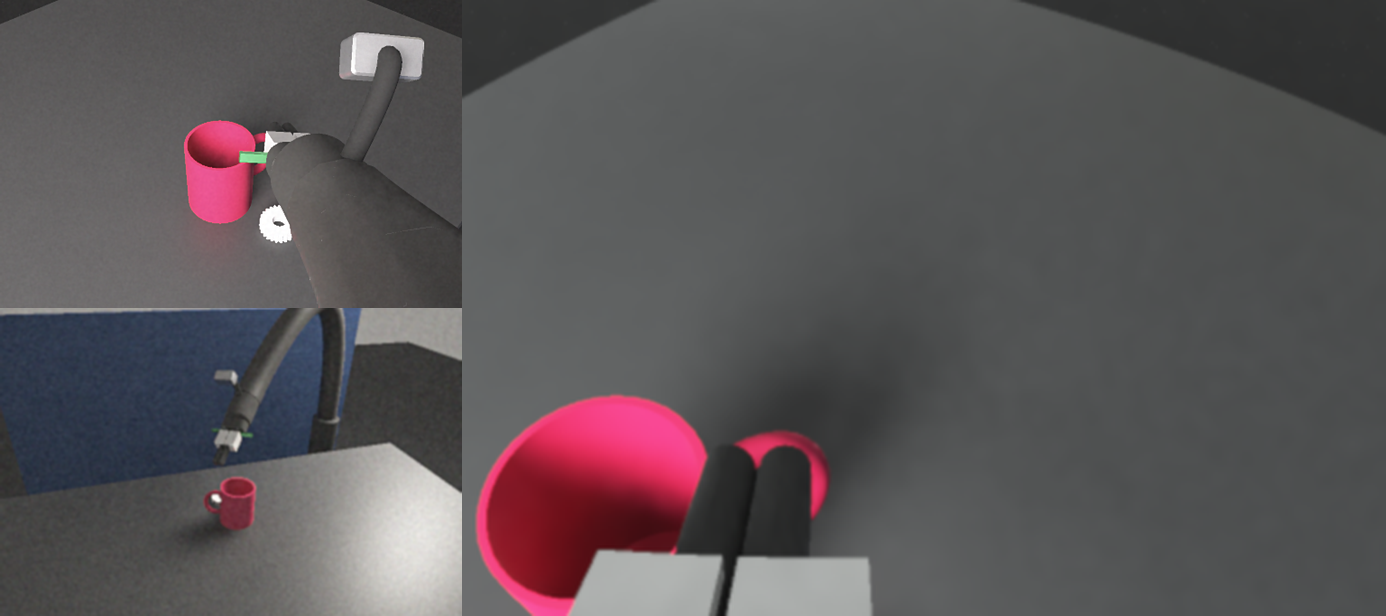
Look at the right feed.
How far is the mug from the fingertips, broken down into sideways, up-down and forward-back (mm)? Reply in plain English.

You'd move 69 mm left, 54 mm down and 81 mm forward.

